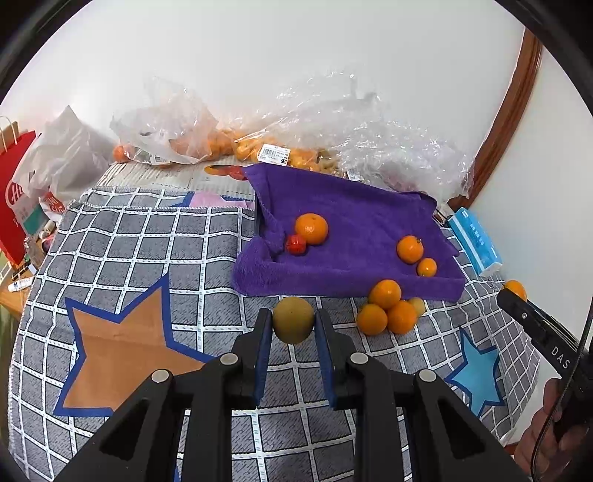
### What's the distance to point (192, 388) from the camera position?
roughly 6.3 centimeters

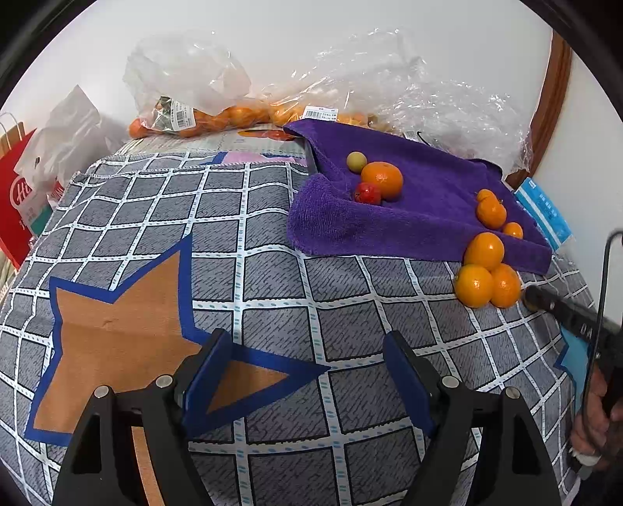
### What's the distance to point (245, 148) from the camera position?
roughly 25.9 centimeters

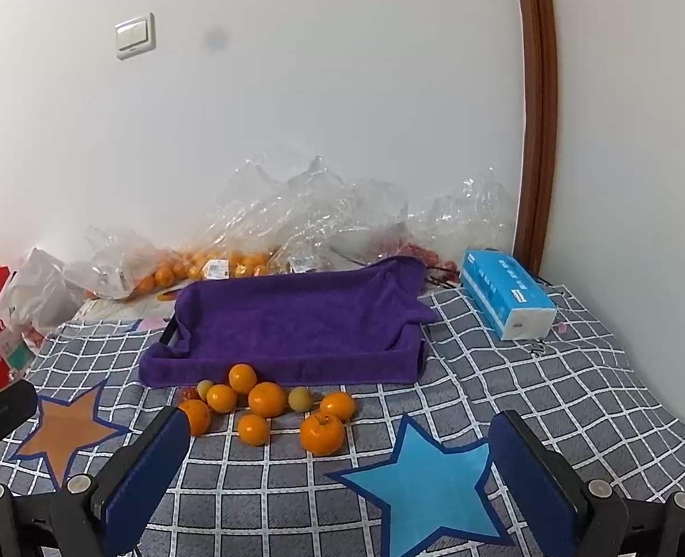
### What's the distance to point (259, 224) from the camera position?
roughly 62.4 centimeters

